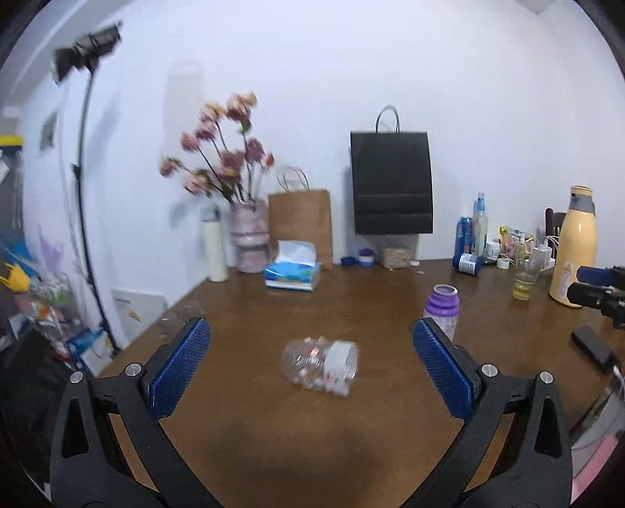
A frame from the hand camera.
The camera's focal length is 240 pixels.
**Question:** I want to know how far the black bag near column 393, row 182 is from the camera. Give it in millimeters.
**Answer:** About 685 mm.

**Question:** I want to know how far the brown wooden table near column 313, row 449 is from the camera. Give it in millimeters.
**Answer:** About 192 mm.

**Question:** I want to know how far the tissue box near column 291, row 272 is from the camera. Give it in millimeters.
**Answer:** About 634 mm.

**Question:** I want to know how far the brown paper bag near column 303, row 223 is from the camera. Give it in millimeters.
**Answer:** About 796 mm.

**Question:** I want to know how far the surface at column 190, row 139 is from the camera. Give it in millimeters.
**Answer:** About 615 mm.

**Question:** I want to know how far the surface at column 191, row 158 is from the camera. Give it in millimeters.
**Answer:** About 804 mm.

